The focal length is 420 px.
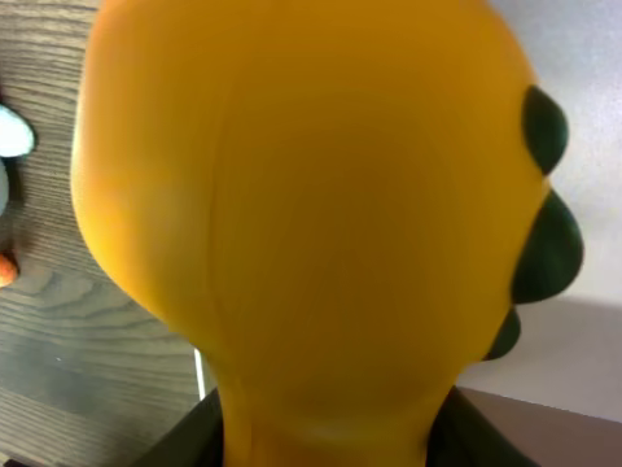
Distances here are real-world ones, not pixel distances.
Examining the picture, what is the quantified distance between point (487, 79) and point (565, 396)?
176mm

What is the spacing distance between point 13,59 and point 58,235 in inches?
3.74

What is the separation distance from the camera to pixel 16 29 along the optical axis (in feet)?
0.681

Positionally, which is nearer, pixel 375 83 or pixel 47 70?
pixel 375 83

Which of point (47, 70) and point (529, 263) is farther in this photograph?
point (47, 70)

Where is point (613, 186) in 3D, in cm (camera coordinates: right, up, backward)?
(11.0, 1.7, -14.6)

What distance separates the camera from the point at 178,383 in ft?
0.864

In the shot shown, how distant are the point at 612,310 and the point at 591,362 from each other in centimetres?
2.6

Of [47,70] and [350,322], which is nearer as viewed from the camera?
[350,322]

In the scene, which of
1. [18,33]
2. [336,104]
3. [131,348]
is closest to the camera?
[336,104]

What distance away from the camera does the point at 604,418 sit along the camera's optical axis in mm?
178

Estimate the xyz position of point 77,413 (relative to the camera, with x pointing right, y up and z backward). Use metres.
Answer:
(-0.170, -0.130, -0.312)

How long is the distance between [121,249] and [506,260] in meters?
0.058

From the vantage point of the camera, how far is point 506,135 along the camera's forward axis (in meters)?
0.061

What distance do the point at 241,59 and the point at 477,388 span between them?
18.9cm

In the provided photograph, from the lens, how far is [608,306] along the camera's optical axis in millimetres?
161

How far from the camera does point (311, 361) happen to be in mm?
63

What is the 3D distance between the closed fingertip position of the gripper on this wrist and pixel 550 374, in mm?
134

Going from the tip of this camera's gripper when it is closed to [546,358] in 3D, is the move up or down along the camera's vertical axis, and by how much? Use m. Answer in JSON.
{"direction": "down", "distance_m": 0.020}

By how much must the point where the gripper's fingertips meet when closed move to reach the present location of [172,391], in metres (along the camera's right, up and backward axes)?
(-0.091, -0.064, -0.173)

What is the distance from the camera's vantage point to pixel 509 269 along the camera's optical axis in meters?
0.064

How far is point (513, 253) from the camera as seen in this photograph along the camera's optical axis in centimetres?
6.4

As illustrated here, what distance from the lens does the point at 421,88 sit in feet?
0.187

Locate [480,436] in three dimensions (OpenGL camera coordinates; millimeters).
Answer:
(25, -30, -60)

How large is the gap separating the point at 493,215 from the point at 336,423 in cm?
4.0

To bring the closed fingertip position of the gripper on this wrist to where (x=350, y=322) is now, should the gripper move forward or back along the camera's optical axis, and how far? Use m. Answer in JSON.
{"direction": "back", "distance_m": 0.034}

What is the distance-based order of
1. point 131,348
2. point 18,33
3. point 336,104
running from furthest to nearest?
point 131,348 > point 18,33 > point 336,104
